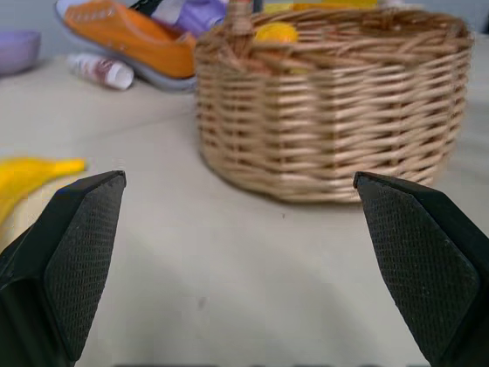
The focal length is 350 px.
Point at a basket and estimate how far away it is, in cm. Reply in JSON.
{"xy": [365, 95], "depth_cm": 18.9}
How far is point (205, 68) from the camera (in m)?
0.234
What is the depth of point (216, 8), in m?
0.448
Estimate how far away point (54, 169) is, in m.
0.271
